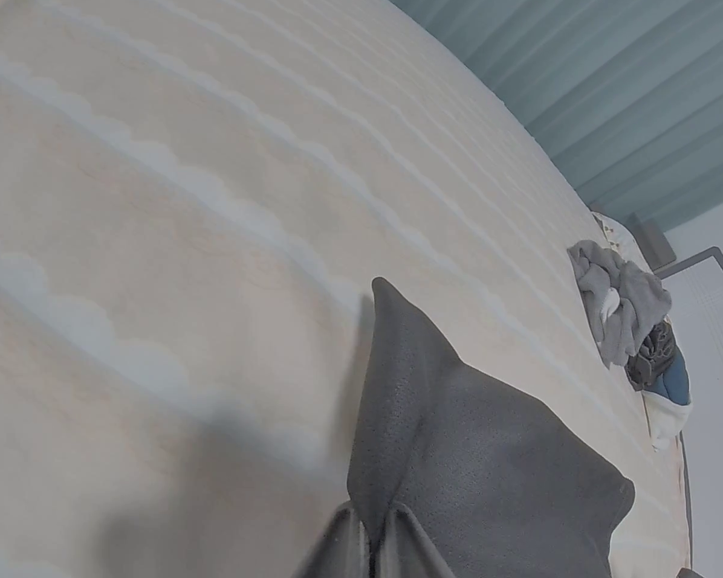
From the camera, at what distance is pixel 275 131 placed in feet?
0.588

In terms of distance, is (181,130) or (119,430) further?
(181,130)

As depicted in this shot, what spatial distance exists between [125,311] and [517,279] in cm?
29.5

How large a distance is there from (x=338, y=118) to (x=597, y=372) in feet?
1.337

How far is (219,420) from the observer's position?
0.303ft

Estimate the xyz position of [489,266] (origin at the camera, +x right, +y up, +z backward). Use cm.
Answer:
(10.8, 2.1, -25.6)

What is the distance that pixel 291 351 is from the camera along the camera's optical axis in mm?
120

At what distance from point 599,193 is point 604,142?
0.934 feet

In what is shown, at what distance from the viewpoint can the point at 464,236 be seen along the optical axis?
252 millimetres

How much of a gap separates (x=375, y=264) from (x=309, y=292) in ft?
0.157

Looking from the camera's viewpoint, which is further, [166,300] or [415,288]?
[415,288]

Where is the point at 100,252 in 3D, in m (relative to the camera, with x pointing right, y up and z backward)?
(-0.093, 0.017, -0.095)

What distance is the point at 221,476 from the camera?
3.28 inches

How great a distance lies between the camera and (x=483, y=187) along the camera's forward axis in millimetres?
342

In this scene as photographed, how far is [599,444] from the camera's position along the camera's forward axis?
0.258 m

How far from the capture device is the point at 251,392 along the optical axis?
103mm

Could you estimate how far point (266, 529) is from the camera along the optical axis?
81mm

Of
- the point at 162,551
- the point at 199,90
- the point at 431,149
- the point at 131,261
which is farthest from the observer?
the point at 431,149

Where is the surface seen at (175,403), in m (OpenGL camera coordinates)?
(-0.060, -0.035, -0.087)

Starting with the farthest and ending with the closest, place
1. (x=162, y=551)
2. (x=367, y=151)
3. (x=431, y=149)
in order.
(x=431, y=149) → (x=367, y=151) → (x=162, y=551)

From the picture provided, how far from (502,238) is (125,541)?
13.69 inches

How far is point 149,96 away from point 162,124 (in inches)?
1.04

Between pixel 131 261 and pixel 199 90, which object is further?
pixel 199 90
